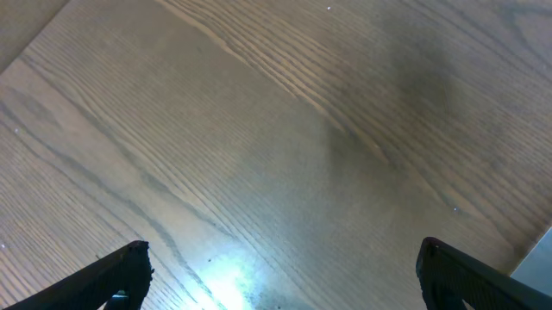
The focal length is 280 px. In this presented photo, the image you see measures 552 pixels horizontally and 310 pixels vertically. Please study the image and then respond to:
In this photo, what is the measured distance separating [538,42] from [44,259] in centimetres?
67.8

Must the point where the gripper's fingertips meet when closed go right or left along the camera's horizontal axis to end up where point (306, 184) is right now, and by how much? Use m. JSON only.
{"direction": "right", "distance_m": 0.036}

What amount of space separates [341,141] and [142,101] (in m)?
0.27

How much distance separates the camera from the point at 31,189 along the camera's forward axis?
0.37 metres

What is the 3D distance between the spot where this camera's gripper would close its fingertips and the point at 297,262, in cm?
24.6

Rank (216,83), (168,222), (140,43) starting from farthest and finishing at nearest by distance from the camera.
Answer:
(140,43) > (216,83) > (168,222)

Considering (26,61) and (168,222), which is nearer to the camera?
(168,222)

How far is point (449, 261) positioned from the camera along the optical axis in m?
0.08

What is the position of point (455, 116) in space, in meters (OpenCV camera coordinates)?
(0.216, -0.047, 0.336)

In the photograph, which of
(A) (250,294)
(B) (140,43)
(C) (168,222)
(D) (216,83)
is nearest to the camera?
(A) (250,294)

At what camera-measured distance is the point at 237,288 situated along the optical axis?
32.5 cm

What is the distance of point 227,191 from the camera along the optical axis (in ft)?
1.14

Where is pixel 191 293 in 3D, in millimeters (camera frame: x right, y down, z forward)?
(-102, 163, 329)

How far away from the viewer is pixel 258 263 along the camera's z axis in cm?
32.7

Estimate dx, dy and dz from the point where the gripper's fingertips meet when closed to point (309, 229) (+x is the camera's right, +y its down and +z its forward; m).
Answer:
(0.038, 0.053, 0.234)

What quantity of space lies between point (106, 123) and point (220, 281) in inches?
10.25

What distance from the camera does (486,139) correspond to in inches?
12.92

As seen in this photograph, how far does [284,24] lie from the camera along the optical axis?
0.38m

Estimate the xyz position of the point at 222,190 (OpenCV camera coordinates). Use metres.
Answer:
(-0.069, 0.043, 0.348)

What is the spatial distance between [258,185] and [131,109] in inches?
8.11

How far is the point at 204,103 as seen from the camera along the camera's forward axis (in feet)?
1.22

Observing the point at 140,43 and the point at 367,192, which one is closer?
the point at 367,192

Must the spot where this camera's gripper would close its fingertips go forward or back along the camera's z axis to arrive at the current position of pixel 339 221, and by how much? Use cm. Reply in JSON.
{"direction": "forward", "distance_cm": 23.2}

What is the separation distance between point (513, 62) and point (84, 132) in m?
0.56

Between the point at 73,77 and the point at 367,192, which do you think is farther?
the point at 73,77

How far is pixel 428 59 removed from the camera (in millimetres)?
353

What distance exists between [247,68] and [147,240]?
0.26 m
